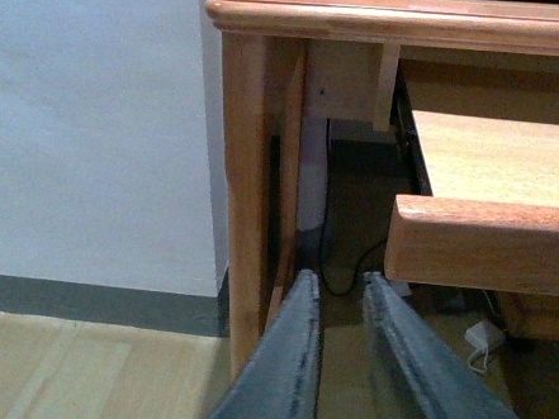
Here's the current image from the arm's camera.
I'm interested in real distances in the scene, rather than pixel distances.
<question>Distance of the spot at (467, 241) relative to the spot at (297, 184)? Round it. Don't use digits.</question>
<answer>seventy-eight centimetres</answer>
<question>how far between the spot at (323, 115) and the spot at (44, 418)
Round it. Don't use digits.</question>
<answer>seventy-three centimetres</answer>
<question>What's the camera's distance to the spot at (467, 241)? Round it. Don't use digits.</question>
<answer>twenty-six centimetres</answer>
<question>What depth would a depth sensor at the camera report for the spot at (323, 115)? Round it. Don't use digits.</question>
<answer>ninety-six centimetres</answer>
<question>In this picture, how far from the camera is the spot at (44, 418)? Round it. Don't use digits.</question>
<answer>eighty-nine centimetres</answer>
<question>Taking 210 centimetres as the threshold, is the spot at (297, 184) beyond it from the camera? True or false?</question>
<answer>false</answer>
